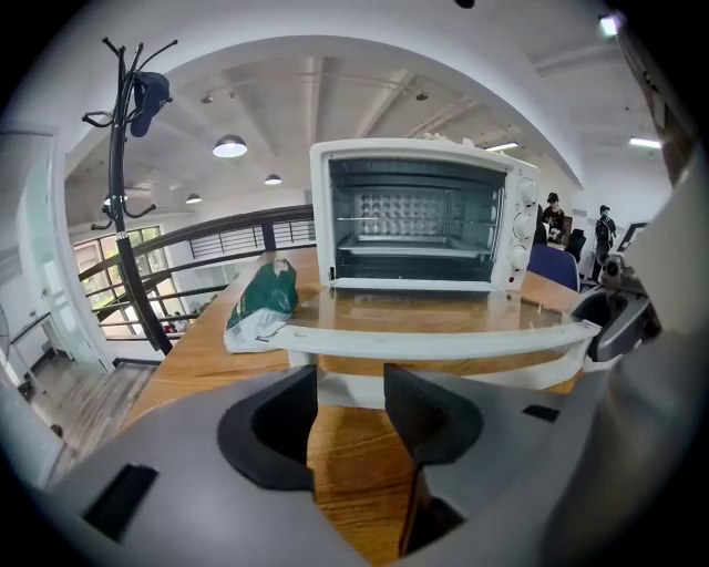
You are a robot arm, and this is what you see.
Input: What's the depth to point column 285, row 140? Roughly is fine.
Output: 3866mm
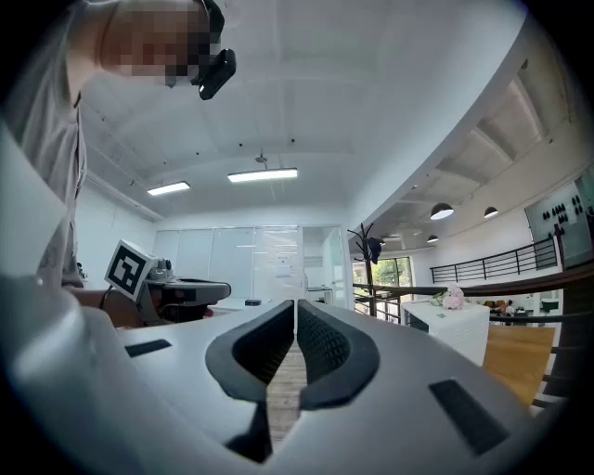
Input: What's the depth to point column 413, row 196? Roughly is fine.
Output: 3730mm
